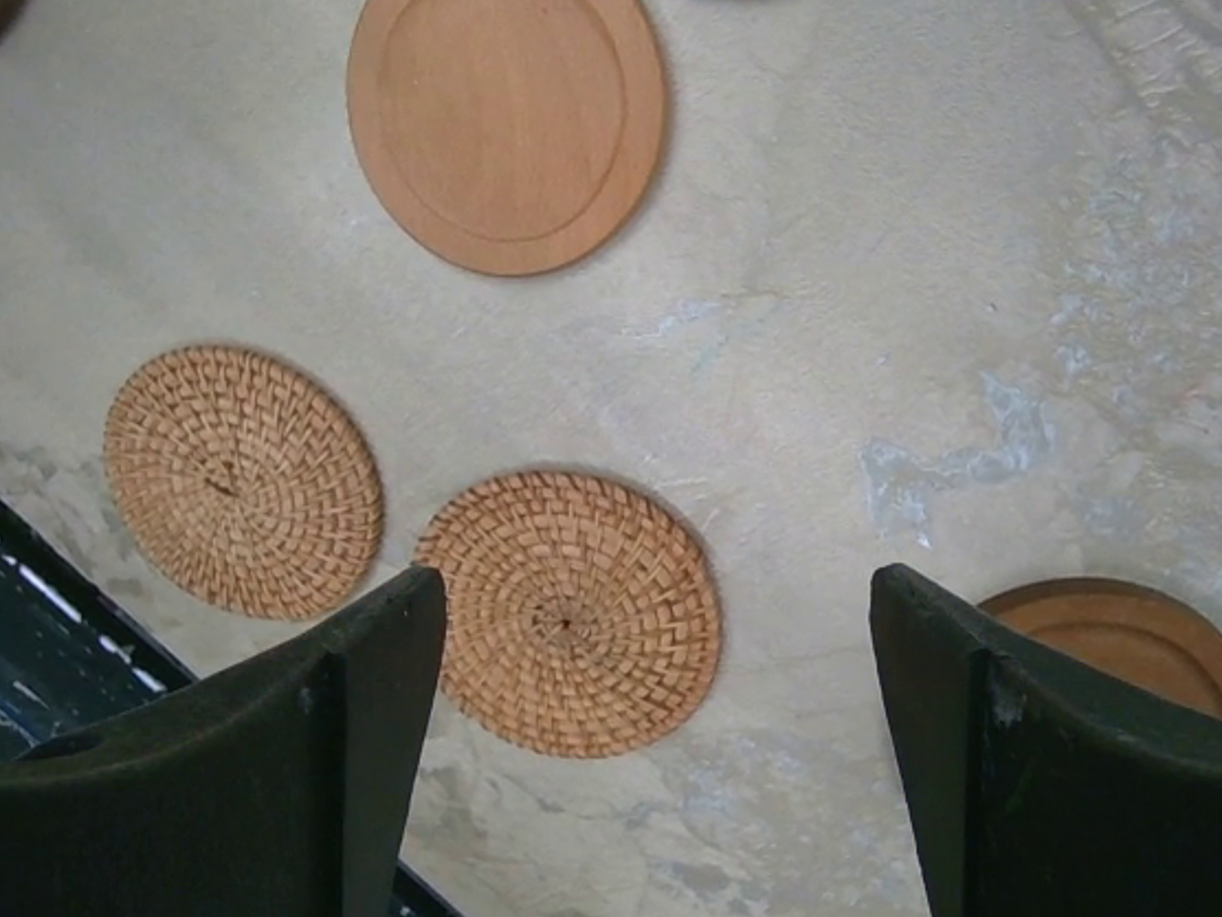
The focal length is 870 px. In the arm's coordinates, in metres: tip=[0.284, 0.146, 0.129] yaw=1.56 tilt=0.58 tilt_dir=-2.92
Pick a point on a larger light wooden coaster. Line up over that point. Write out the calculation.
Larger light wooden coaster: at (504, 80)
Spot straight below the gripper: (717, 413)
Gap right in the image ≈ -0.059 m
Gap up in the image ≈ 0.092 m
Image right, in the arm's axes = (cos(yaw), sin(yaw)) = (cos(1.56), sin(1.56)) = (0.011, 1.000)
Image up, in the arm's axes = (-sin(yaw), cos(yaw)) = (-1.000, 0.011)
Move = gap right · image right + gap up · image up = -0.059 · (0.011, 1.000) + 0.092 · (-1.000, 0.011) = (-0.093, -0.058) m
New position = tip + move = (0.284, 0.146) + (-0.093, -0.058) = (0.191, 0.088) m
Distance to move = √((-0.093)² + (-0.058)²) = 0.110 m
Lined up already (within 0.02 m)? 0.110 ≥ 0.02, so no
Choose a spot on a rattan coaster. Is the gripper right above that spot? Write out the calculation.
Rattan coaster: at (583, 597)
Spot straight below the gripper: (717, 413)
Gap right in the image ≈ -0.042 m
Gap up in the image ≈ -0.062 m
Image right, in the arm's axes = (cos(yaw), sin(yaw)) = (cos(1.56), sin(1.56)) = (0.011, 1.000)
Image up, in the arm's axes = (-sin(yaw), cos(yaw)) = (-1.000, 0.011)
Move = gap right · image right + gap up · image up = -0.042 · (0.011, 1.000) + (-0.062) · (-1.000, 0.011) = (0.062, -0.043) m
New position = tip + move = (0.284, 0.146) + (0.062, -0.043) = (0.346, 0.103) m
Distance to move = √(0.062² + (-0.043)²) = 0.075 m
Lined up (within 0.02 m)? 0.075 ≥ 0.02, so no
